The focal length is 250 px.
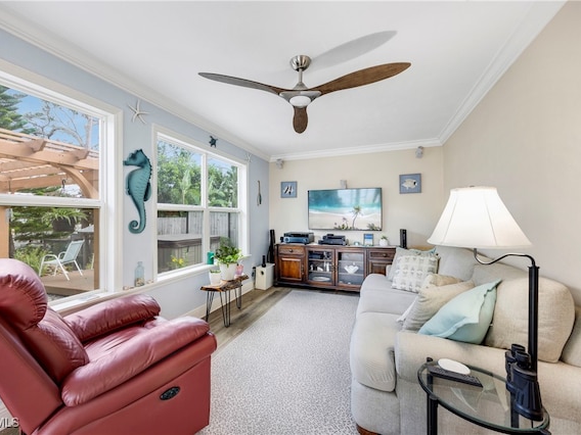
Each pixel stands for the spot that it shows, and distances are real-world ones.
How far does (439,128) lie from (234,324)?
3834 mm

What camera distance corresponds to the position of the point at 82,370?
3.47 ft

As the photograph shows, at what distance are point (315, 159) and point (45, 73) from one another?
390 centimetres

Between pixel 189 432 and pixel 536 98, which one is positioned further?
pixel 536 98

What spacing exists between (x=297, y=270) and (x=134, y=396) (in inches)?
139

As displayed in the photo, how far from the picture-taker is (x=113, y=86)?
2177 millimetres

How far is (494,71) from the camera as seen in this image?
7.19 ft

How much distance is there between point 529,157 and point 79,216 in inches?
137

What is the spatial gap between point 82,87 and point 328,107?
7.68ft

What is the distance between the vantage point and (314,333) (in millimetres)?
2816

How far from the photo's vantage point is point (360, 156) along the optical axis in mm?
4655

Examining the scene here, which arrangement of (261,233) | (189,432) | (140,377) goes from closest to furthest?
(140,377)
(189,432)
(261,233)

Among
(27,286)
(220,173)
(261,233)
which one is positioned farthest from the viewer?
(261,233)

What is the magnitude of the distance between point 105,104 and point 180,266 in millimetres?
1932

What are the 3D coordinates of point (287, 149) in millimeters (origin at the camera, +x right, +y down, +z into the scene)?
(-70, -1255, 4661)

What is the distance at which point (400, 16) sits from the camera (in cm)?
162

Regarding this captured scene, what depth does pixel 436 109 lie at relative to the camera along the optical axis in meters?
3.07

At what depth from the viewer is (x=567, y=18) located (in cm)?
147

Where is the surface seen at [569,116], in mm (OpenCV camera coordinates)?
(1495, -544, 1458)

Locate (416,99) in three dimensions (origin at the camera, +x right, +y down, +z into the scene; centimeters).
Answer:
(134, -127, 280)

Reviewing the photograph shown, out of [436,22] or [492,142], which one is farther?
[492,142]

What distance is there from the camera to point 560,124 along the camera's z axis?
1.52 m

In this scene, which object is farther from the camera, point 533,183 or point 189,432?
point 533,183
